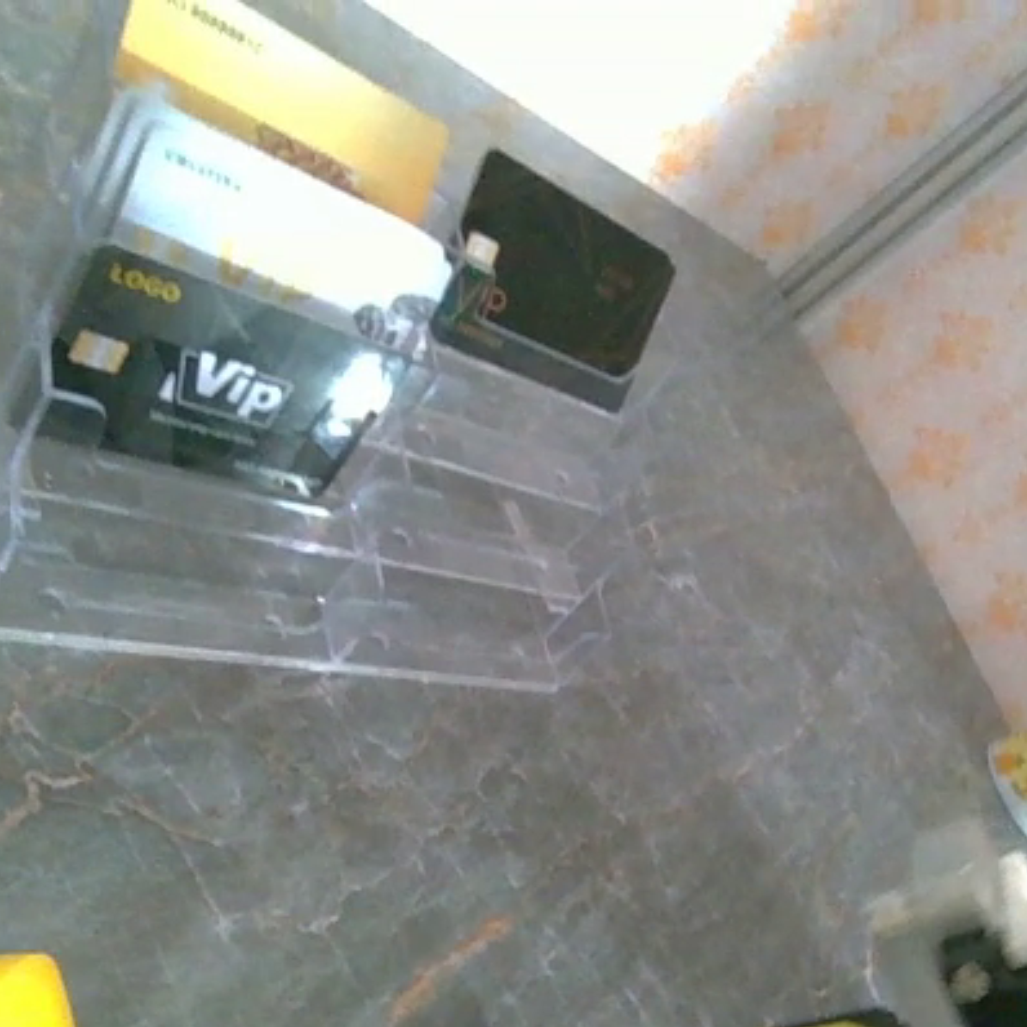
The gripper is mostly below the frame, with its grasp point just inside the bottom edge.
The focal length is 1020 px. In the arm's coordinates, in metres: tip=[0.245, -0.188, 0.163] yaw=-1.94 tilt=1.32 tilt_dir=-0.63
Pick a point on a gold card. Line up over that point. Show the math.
Gold card: pixel (272, 104)
Going straight down, the gripper lands: below the image
Gap right in the image ≈ -0.054 m
Gap up in the image ≈ 0.218 m
Image right, in the arm's axes = (cos(yaw), sin(yaw)) = (cos(-1.94), sin(-1.94)) = (-0.361, -0.933)
Image up, in the arm's axes = (-sin(yaw), cos(yaw)) = (0.933, -0.361)
Move = gap right × image right + gap up × image up = -0.054 × (-0.361, -0.933) + 0.218 × (0.933, -0.361) = (0.223, -0.028) m
Target = tip + move = (0.245, -0.188) + (0.223, -0.028) = (0.468, -0.216) m
Length of the move = √(0.223² + (-0.028)²) = 0.225 m
Lined up already (within 0.02 m)? 0.225 ≥ 0.02, so no
